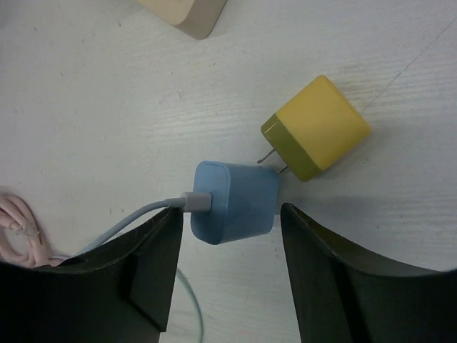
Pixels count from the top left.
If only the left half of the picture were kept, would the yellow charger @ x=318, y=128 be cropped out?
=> Yes
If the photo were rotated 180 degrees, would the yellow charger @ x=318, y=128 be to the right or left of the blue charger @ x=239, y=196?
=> Left
